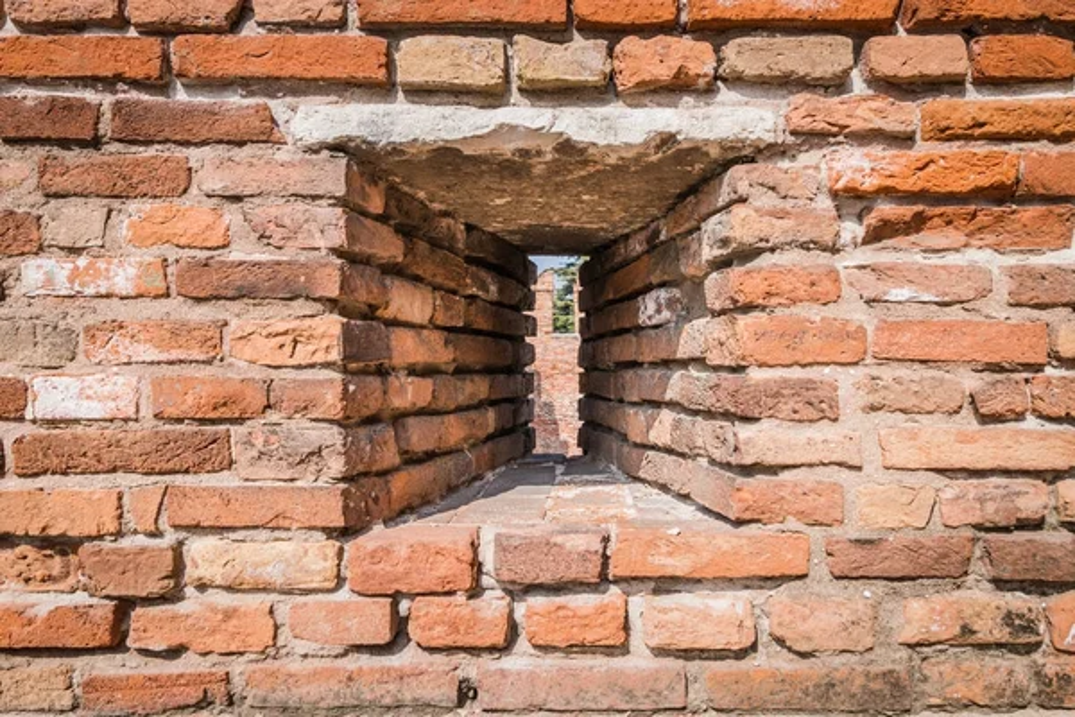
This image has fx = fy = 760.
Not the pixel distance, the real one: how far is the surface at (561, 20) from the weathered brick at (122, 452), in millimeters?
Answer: about 733 mm
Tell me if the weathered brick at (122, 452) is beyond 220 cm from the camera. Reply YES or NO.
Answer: NO
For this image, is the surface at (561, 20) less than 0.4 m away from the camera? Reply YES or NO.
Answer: NO
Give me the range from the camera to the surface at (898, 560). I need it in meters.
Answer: about 0.910 m
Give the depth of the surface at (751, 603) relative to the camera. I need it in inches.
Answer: about 36.4 in
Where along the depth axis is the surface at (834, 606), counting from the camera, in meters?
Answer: about 0.910 m
